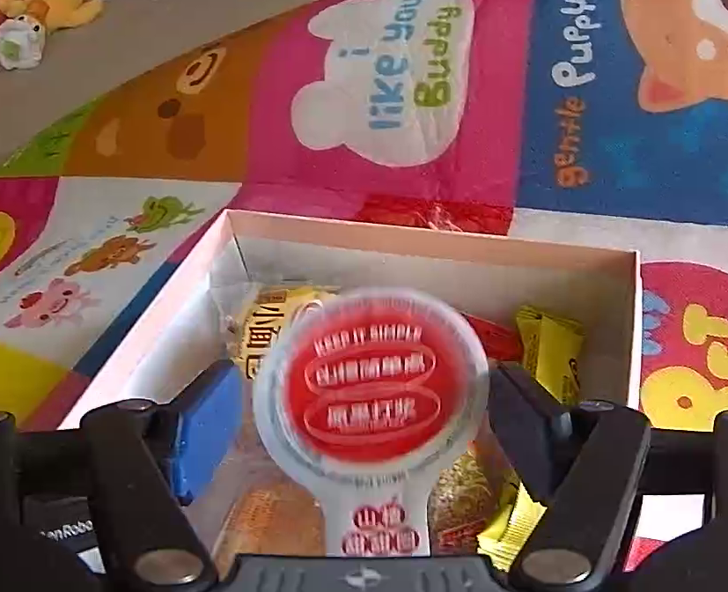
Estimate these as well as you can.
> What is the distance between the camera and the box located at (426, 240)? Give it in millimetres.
Close to 293mm.
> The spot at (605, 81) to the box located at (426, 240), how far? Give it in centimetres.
approx 16.6cm
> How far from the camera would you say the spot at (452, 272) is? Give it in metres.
0.298m.
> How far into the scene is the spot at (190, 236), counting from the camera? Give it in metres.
That's 0.422m.
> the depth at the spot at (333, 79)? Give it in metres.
Estimated at 0.434m.
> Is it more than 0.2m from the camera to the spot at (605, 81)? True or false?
True.
